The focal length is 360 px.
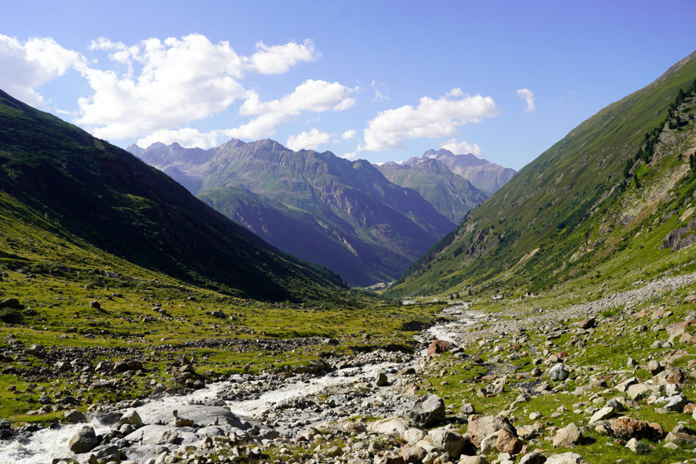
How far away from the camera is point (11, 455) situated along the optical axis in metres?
22.7

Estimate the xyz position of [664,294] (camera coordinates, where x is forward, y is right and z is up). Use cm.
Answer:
(4165, 3530, -709)

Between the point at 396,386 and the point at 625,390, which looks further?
the point at 396,386

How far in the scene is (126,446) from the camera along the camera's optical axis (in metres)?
23.8

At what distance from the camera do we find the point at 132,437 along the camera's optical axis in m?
25.0

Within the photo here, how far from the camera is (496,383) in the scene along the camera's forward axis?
32877 mm

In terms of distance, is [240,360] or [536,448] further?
[240,360]

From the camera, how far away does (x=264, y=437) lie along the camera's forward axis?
84.1 feet

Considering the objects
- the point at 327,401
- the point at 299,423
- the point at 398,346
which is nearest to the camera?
the point at 299,423

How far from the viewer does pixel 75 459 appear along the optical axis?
2201 centimetres

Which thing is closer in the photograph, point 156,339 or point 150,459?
point 150,459

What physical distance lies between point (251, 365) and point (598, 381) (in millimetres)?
42262

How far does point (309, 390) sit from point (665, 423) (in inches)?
1330

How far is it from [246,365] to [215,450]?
30728 millimetres

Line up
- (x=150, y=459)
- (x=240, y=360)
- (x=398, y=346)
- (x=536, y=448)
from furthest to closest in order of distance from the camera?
(x=398, y=346)
(x=240, y=360)
(x=150, y=459)
(x=536, y=448)

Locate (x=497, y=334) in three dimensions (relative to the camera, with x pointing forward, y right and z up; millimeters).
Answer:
(64154, 26079, -18076)

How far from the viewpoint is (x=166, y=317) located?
2862 inches

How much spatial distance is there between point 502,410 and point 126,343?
50.6 meters

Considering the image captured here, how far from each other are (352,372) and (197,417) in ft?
88.8

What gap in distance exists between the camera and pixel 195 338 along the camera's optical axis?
61883mm

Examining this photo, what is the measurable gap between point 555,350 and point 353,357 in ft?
111

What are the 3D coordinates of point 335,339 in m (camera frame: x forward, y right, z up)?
(78.41, -2.75, -23.50)

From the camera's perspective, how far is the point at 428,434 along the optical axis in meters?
21.8
